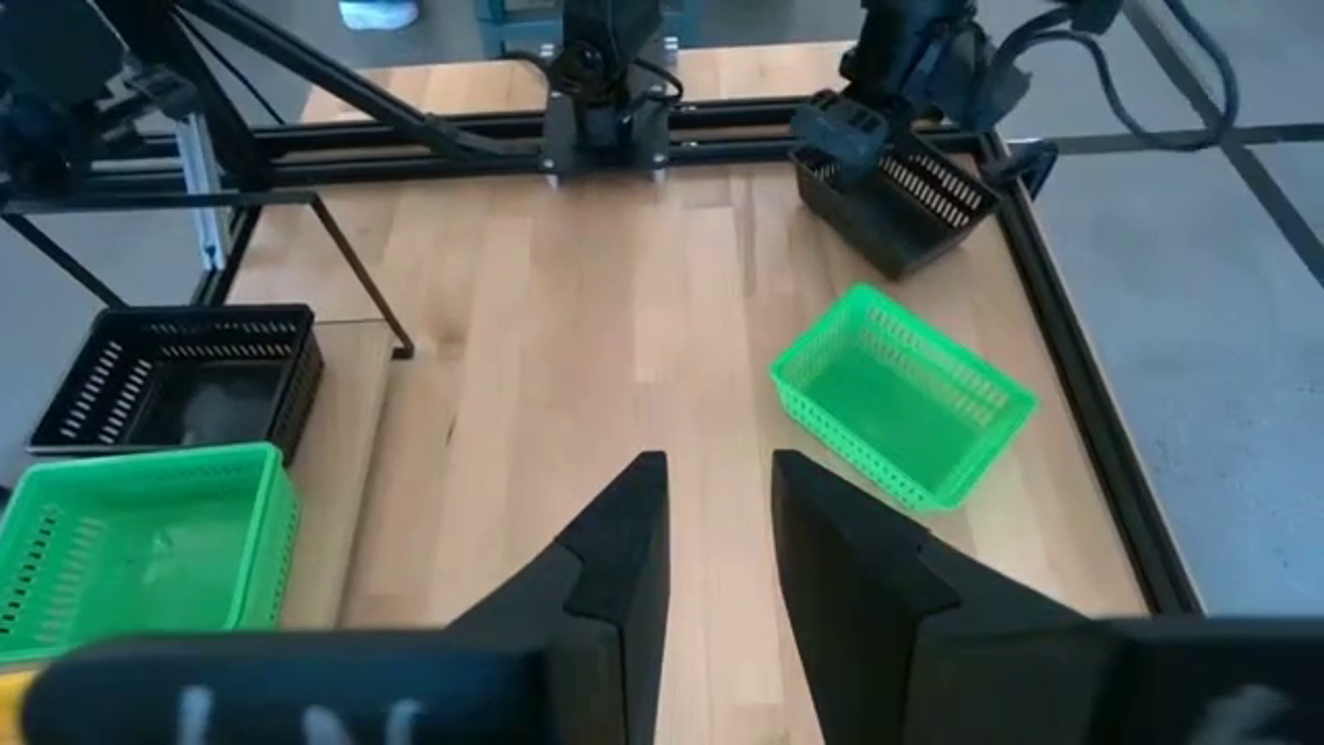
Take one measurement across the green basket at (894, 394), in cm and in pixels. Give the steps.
True span ~ 11.6 cm
Edges: (847, 461), (942, 336)
Span in the image = sqrt((942 - 847)**2 + (461 - 336)**2) = 157 px
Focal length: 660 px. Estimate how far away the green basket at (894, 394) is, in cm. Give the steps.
Distance from the camera = focal length * true span / span in the image = 660 * 11.6 / 157 = 48.8 cm
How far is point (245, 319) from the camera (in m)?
0.471
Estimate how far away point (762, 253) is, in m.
0.596
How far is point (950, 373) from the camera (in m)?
0.478
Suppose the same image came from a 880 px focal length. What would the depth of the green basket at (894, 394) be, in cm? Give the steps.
Distance from the camera = focal length * true span / span in the image = 880 * 11.6 / 157 = 65.0 cm
